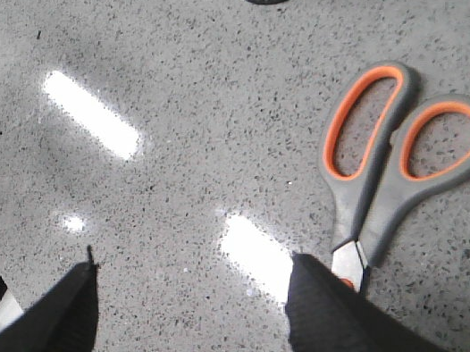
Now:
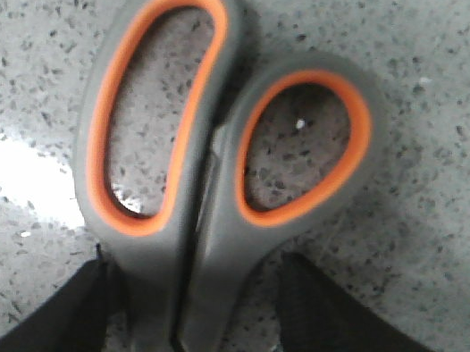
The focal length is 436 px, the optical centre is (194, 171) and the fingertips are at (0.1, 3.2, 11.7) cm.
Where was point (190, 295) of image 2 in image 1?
[367, 219]
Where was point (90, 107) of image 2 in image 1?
[330, 123]
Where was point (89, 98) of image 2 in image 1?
[330, 118]
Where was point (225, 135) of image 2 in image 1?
[397, 133]
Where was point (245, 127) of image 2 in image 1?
[409, 129]
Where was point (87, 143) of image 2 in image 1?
[325, 137]
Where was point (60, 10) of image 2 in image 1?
[325, 83]
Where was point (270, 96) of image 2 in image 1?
[427, 115]
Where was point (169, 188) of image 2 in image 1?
[363, 158]
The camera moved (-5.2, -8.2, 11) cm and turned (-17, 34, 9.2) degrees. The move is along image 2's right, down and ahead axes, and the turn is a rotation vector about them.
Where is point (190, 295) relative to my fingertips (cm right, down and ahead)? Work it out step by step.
In image 1: (367, 219)
Lens distortion: small
With the camera's turn undone = (367, 219) rotated by (17, -34, -9.2) degrees = (93, 79)
Disparity in y = 79 - 295 = -216 px
Pixels from centre = 79 - 171 = -92 px
Depth = (focal length * move down - pixels from centre * move ahead) / disparity = (436 * (-8.2) - (-92) * 11) / (-216) = (-3575.2 - (-1012)) / (-216) = -2563.2 / (-216) = 11.9 cm
Right of the camera = (x - centre x) * depth / focal length = (190 - 194) * 11.9 / 436 = -0.1 cm
Down from the camera = (y - centre y) * depth / focal length = (295 - 171) * 11.9 / 436 = 3.4 cm
From the fingertips = (right, down, depth) - fingertips = (-0.1, 3.4, 11.9) - (0.1, 3.2, 11.7) = (-0.2, 0.2, 0.2) cm
Would the fingertips close on that exact spot? yes
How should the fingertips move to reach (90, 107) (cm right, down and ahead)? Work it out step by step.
In image 1: (330, 123)
Lens distortion: small
With the camera's turn undone = (330, 123) rotated by (17, -34, -9.2) degrees = (40, -22)
Disparity in y = -22 - 107 = -129 px
Pixels from centre = -22 - 171 = -193 px
Depth = (focal length * move down - pixels from centre * move ahead) / disparity = (436 * (-8.2) - (-193) * 11) / (-129) = (-3575.2 - (-2123)) / (-129) = -1452.2 / (-129) = 11.3 cm
Right of the camera = (x - centre x) * depth / focal length = (90 - 194) * 11.3 / 436 = -2.7 cm
Down from the camera = (y - centre y) * depth / focal length = (107 - 171) * 11.3 / 436 = -1.7 cm
From the fingertips = (right, down, depth) - fingertips = (-2.7, -1.7, 11.3) - (0.1, 3.2, 11.7) = (-2.8, -4.9, -0.4) cm
Would the fingertips close on that exact spot? no
